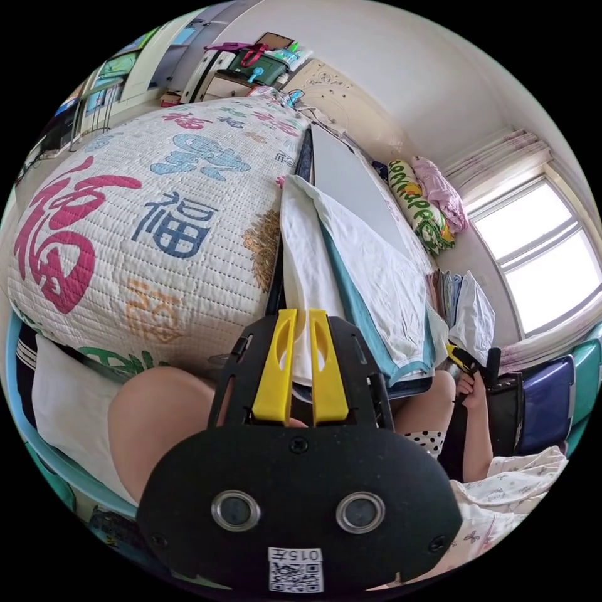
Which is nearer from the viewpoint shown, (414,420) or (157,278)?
(157,278)

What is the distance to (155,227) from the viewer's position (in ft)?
0.487

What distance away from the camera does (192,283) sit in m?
0.167

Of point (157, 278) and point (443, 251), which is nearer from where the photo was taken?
point (157, 278)

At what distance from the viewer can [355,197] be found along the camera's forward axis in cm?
52.1

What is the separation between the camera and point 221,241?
0.643 ft

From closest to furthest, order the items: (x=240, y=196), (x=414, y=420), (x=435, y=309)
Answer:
(x=240, y=196) < (x=414, y=420) < (x=435, y=309)

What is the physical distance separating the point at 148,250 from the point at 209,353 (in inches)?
6.22

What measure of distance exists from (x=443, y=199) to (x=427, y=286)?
42.08 inches

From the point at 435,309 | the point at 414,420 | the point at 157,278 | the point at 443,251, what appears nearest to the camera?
the point at 157,278

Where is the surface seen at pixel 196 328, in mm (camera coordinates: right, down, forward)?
(-124, 24, 184)

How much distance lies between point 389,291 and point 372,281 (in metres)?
0.076

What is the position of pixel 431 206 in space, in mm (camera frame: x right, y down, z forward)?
(1123, -883, 1150)

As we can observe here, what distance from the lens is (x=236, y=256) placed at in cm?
20.3

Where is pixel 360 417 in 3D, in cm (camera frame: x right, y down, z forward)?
(2.2, 4.2, 5.8)

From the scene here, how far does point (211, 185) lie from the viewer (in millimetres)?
222

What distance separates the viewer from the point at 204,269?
0.175 metres

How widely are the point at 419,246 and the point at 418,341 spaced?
1.091 meters

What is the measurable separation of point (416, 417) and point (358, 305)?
493 millimetres

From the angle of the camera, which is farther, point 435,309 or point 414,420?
point 435,309

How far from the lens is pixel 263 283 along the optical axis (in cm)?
21.6

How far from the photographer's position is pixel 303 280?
25.0 centimetres

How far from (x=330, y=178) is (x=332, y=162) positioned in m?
0.228
